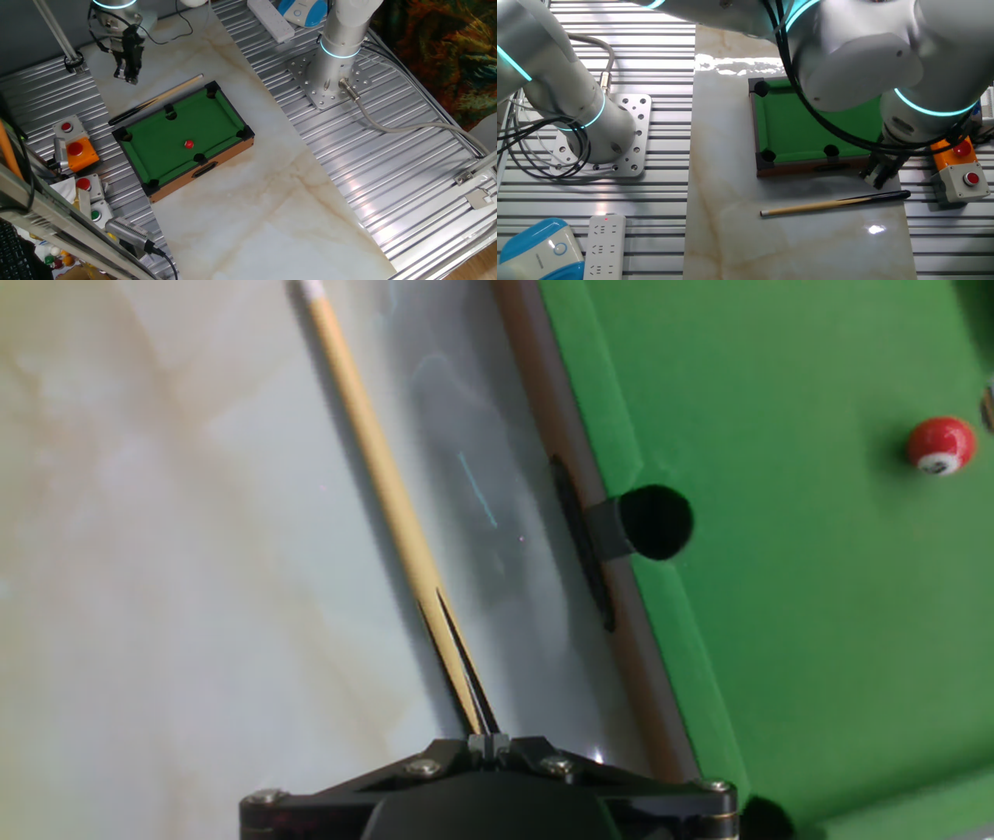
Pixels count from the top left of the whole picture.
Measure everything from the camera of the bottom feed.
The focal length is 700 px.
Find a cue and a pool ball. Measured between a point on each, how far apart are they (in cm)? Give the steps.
Cue: at (395, 514), depth: about 35.1 cm
Pool ball: at (943, 444), depth: about 29.3 cm
Difference across the image: about 23.8 cm
Depth difference = 35.1 - 29.3 = 5.8 cm
Distance = sqrt(difference across the image^2 + depth difference^2) = sqrt(23.8^2 + 5.8^2) = 24.5 cm
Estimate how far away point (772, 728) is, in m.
0.31
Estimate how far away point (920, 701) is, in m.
0.31
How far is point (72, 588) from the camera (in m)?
0.35
